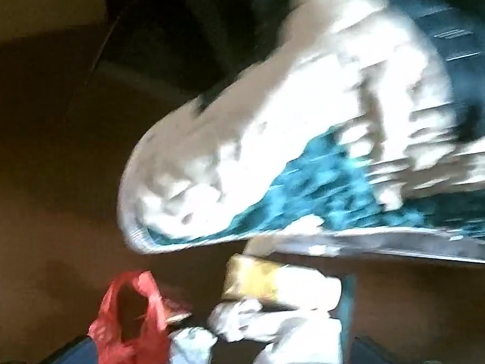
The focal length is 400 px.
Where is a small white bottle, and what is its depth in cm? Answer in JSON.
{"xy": [293, 286], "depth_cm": 45.4}
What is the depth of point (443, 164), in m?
0.207
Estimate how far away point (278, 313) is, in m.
0.470
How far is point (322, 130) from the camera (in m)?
0.187
